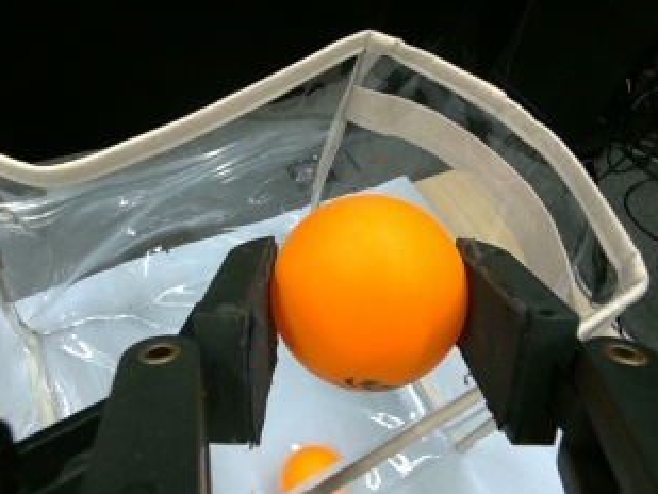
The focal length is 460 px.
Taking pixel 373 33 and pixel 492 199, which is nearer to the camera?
pixel 373 33

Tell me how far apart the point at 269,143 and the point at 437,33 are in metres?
1.198

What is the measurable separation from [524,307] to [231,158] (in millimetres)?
215

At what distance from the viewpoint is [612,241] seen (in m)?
0.183

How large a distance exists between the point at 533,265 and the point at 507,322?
18.1 cm

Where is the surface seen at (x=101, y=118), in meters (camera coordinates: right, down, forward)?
(-0.389, -0.220, 0.785)

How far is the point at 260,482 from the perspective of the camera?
11.74 inches

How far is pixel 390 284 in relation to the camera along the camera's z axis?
0.258ft

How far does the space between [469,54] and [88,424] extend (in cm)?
146.5

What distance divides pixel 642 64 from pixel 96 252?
171.5 centimetres

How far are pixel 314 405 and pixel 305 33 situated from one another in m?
0.837

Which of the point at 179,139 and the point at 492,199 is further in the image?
the point at 492,199

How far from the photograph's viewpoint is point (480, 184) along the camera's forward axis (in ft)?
0.873

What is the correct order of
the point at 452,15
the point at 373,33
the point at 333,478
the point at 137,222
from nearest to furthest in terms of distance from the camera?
the point at 333,478 < the point at 373,33 < the point at 137,222 < the point at 452,15

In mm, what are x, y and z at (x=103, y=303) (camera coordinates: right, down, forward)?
(-171, 43, 349)

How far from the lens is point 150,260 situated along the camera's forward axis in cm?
37.3

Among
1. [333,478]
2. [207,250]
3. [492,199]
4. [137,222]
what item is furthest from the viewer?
[207,250]

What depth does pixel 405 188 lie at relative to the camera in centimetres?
47.0

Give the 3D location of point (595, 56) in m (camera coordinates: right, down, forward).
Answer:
(0.727, -0.521, 1.261)

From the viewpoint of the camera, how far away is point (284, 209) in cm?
40.0

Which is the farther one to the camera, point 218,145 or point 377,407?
point 377,407

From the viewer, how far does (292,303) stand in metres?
0.084

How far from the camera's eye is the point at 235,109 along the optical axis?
0.645ft
